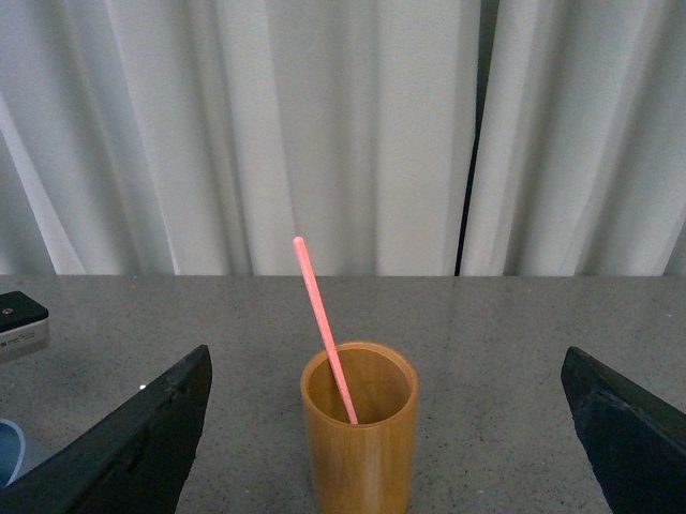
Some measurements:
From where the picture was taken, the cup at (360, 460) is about twenty-eight centimetres away.
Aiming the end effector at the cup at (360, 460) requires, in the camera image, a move down.
